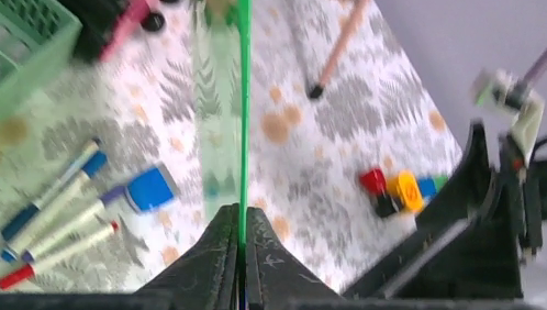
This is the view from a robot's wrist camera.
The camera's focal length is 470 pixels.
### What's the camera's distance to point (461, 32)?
Roughly 83.9cm from the viewpoint.

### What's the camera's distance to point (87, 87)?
Roughly 53.4cm from the viewpoint.

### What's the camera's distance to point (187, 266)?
Roughly 9.2cm from the viewpoint.

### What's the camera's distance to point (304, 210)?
Roughly 64.5cm from the viewpoint.

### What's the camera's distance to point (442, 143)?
Roughly 85.3cm from the viewpoint.

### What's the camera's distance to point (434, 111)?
Roughly 88.7cm from the viewpoint.

